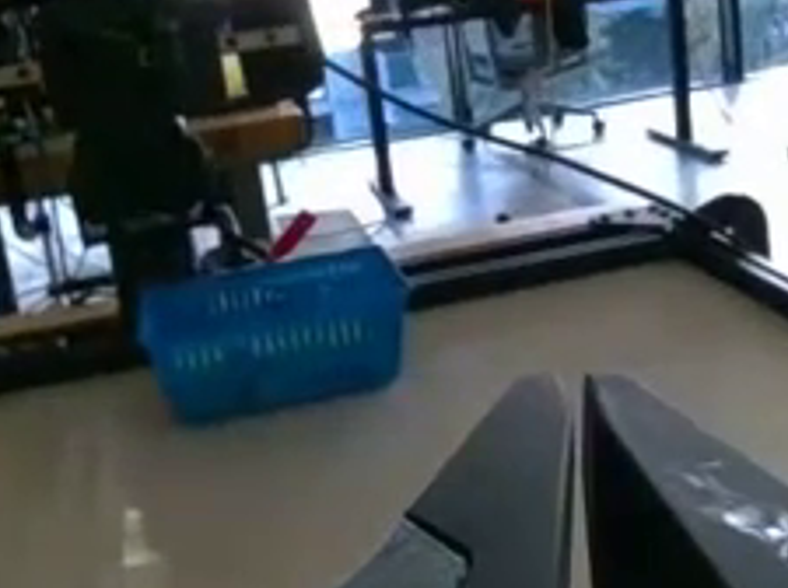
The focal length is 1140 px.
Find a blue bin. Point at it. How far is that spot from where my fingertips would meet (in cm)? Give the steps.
Where the fingertips would meet: at (597, 431), depth ≈ 10.9 cm
Blue bin: at (264, 337), depth ≈ 62.0 cm
Ahead = object depth − fingertip depth = 62.0 − 10.9 = 51.1 cm
Right of the fingertips ≈ -13.1 cm
Down from the fingertips ≈ 3.6 cm
Distance = √(ahead² + right² + down²) = √(51.1² + (-13.1)² + 3.6²) = 52.9 cm
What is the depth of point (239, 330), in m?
0.62
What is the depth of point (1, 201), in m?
1.66
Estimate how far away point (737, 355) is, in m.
0.63
